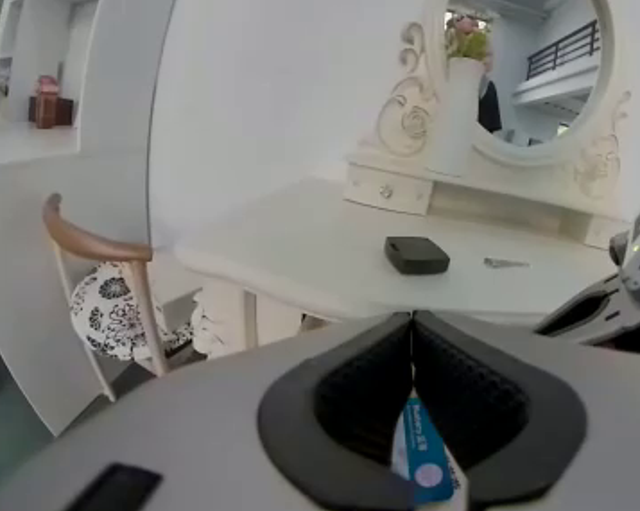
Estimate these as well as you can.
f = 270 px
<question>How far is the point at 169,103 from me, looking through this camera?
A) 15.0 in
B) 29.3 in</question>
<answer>B)</answer>
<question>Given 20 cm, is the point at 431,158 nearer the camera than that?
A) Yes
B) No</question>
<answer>B)</answer>
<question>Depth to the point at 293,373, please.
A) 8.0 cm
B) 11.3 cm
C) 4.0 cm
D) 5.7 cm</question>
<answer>A)</answer>
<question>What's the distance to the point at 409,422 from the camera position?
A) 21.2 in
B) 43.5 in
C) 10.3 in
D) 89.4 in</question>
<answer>C)</answer>
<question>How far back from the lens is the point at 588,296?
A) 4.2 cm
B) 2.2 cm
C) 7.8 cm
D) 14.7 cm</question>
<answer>D)</answer>
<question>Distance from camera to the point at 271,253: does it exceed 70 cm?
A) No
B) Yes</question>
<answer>A)</answer>
